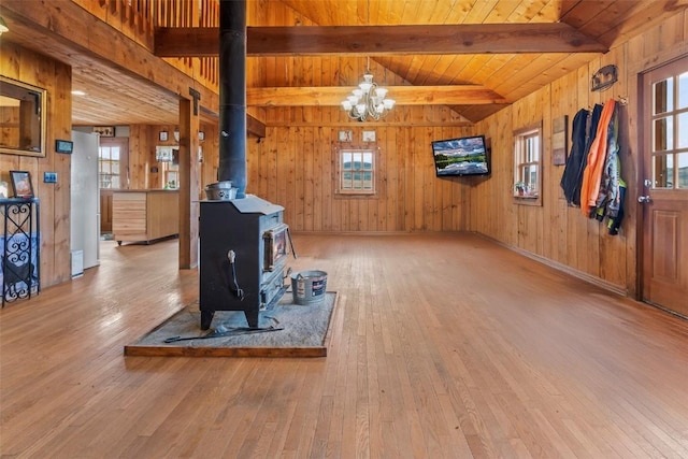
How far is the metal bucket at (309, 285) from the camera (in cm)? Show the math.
Opposite edges: (291, 286), (327, 286)
Physical span ≈ 30.3 cm
Span in pixels = 327 − 291 = 36 px
Focal length ≈ 420 px
Distance from the camera = focal length × physical span ÷ span in pixels = 420 × 30.3 ÷ 36 = 353.5 cm
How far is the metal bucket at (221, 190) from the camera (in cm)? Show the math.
Opposite edges: (205, 191), (237, 189)
Physical span ≈ 21.9 cm
Span in pixels = √((237 − 205)² + (191 − 189)²) = 32 px
Distance from the camera = focal length × physical span ÷ span in pixels = 420 × 21.9 ÷ 32 = 287.4 cm
